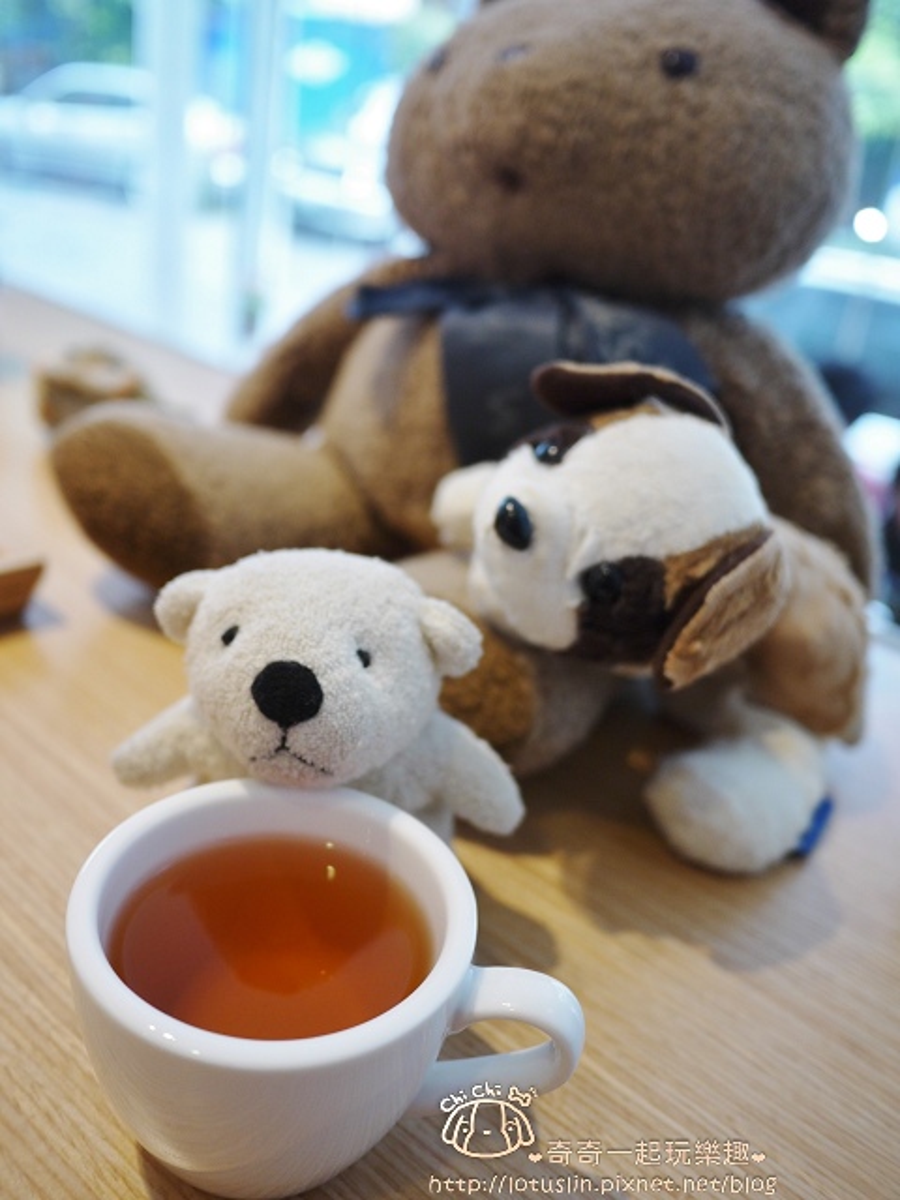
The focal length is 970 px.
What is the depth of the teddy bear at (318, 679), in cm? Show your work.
Endpoints: (116, 749), (522, 820)
Physical size ≈ 12.5 cm
Apparent size = √((522 - 116)² + (820 - 749)²) = 412 px
Distance from the camera = focal length × physical size / apparent size = 970 × 12.5 / 412 = 29.4 cm
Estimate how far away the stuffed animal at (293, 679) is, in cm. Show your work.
Endpoints: (117, 748), (521, 821)
Physical size ≈ 12.4 cm
Apparent size = √((521 - 117)² + (821 - 748)²) = 411 px
Distance from the camera = focal length × physical size / apparent size = 970 × 12.4 / 411 = 29.3 cm
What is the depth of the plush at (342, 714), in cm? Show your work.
Endpoints: (118, 747), (521, 822)
Physical size ≈ 12.4 cm
Apparent size = √((521 - 118)² + (822 - 747)²) = 410 px
Distance from the camera = focal length × physical size / apparent size = 970 × 12.4 / 410 = 29.3 cm
